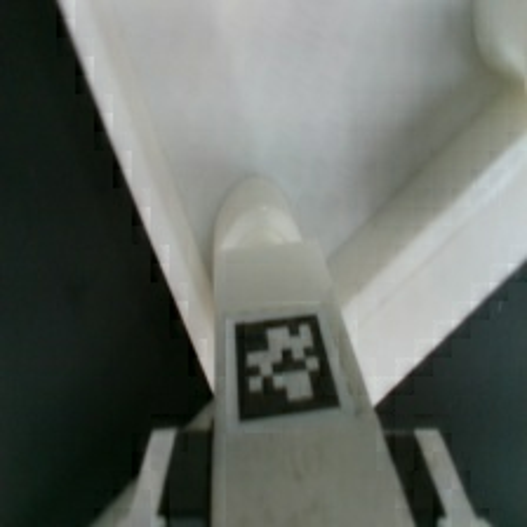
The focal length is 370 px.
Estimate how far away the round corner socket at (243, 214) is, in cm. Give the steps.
Actual span ~ 2.6 cm
Opposite edges: (218, 219), (288, 207)
Span in the image = sqrt((288 - 218)**2 + (219 - 207)**2) = 71 px
Depth = focal length * actual span / span in the image = 370 * 2.6 / 71 = 13.5 cm
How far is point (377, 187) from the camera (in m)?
0.155
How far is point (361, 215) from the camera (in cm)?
15.6
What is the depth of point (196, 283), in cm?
12.9
